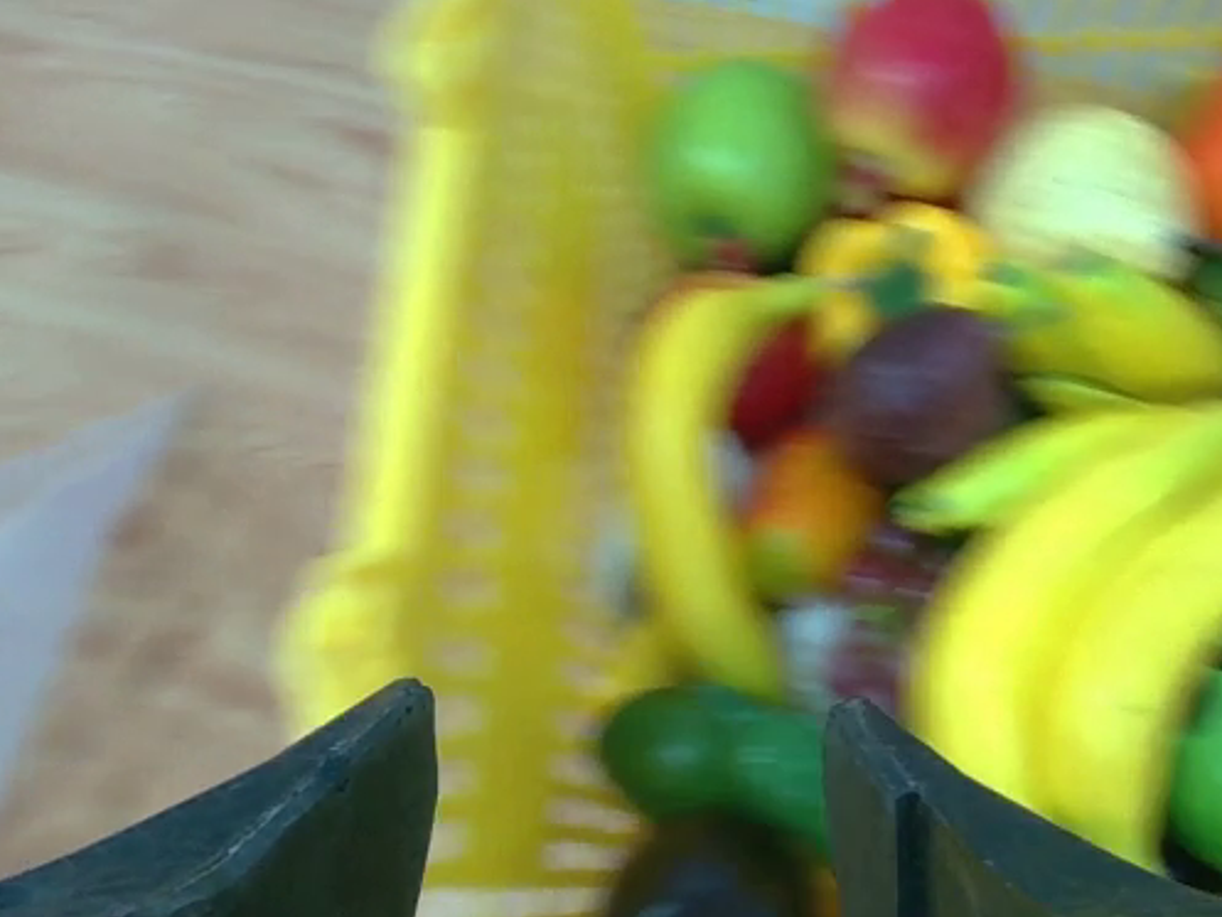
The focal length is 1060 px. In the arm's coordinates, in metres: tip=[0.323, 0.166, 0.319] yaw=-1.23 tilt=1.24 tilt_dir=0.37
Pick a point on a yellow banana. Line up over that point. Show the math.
Yellow banana: pixel (719, 318)
Where the gripper would land: (710, 839)
Gap right in the picture ≈ 0.005 m
Gap up in the picture ≈ 0.176 m
Picture right, in the arm's axes = (cos(yaw), sin(yaw)) = (cos(-1.23), sin(-1.23)) = (0.334, -0.942)
Picture up, in the arm's axes = (-sin(yaw), cos(yaw)) = (0.942, 0.334)
Move = gap right × picture right + gap up × picture up = 0.005 × (0.334, -0.942) + 0.176 × (0.942, 0.334) = (0.167, 0.054) m
New position = tip + move = (0.323, 0.166) + (0.167, 0.054) = (0.490, 0.220) m
Length of the move = √(0.167² + 0.054²) = 0.176 m
Already lined up (within 0.02 m)? 0.176 ≥ 0.02, so no
